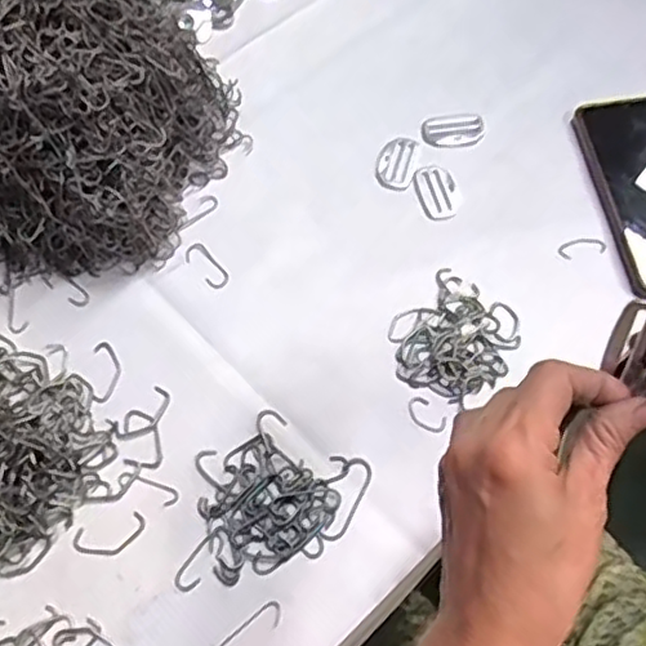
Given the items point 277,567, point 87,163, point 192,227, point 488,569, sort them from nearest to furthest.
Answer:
point 488,569 < point 277,567 < point 87,163 < point 192,227

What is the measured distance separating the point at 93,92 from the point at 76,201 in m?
0.071

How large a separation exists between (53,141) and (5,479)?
211 mm

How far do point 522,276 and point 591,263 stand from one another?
0.165ft

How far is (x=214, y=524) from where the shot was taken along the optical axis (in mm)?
446

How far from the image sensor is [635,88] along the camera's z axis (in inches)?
23.59

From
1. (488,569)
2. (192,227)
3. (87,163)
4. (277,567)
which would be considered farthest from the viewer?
(192,227)

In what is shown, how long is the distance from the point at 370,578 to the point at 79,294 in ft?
0.917

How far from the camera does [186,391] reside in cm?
48.6

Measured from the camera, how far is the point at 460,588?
0.282 meters

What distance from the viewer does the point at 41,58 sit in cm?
44.2

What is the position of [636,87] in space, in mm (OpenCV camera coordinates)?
(256, -193, 599)

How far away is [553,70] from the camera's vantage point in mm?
614

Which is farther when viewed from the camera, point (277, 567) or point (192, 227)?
point (192, 227)

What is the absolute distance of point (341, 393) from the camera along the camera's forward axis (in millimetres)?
482

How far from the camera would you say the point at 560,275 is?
0.511 metres

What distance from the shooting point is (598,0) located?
0.631 meters

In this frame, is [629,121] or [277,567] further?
[629,121]

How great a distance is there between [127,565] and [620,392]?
300 mm

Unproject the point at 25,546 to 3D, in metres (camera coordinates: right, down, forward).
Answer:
(-0.179, 0.134, 0.442)

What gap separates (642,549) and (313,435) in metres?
0.955

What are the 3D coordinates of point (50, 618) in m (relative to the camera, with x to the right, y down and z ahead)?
(-0.158, 0.172, 0.427)

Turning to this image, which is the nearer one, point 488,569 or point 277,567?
point 488,569
